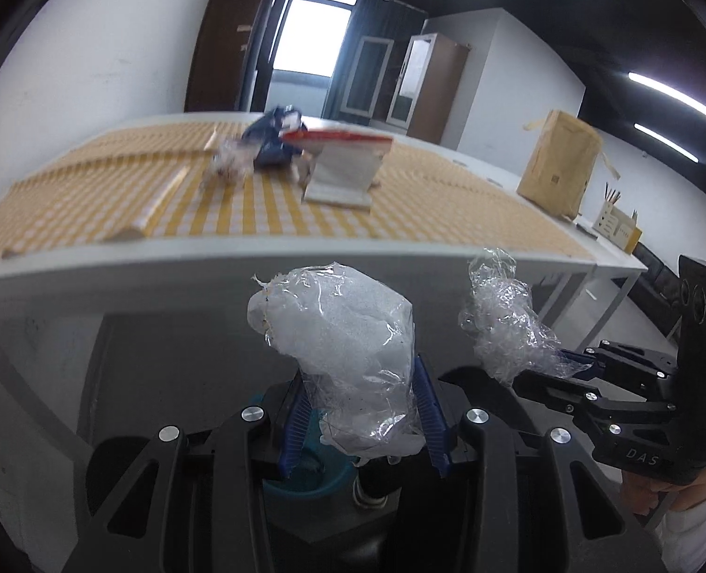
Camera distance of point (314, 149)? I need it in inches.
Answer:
Roughly 13.1 inches.
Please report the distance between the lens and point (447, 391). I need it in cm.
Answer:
Maybe 8.8 centimeters.
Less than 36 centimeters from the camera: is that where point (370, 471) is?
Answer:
no
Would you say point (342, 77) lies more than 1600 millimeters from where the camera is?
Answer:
yes
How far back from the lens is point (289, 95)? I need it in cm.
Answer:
Roughly 297.9 centimeters.
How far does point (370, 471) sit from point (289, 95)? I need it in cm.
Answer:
roughly 380.9 centimeters
